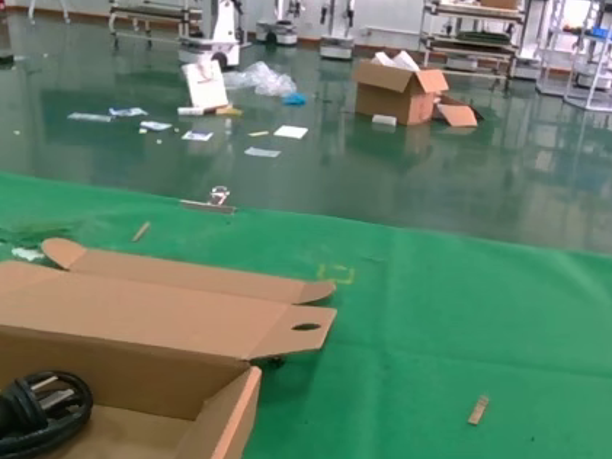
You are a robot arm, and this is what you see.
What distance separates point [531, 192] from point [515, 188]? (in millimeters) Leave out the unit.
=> 93
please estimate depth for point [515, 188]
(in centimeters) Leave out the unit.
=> 316.7
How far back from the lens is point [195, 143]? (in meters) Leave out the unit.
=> 3.477
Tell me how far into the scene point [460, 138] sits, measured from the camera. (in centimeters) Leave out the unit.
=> 388.3
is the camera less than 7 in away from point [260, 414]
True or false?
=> False
